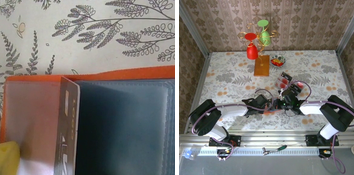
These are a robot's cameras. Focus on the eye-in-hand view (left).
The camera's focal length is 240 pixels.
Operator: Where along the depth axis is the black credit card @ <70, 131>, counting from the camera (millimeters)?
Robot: That's 96 mm.
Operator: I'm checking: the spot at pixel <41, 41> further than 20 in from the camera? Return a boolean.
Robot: false
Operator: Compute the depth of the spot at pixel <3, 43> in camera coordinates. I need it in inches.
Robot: The camera is 7.4 in from the spot at pixel <3, 43>.
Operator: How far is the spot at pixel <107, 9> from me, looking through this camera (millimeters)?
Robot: Close to 129 mm.
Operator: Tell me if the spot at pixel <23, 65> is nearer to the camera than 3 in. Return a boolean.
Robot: false
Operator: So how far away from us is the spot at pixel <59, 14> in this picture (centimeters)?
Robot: About 15.2 cm.
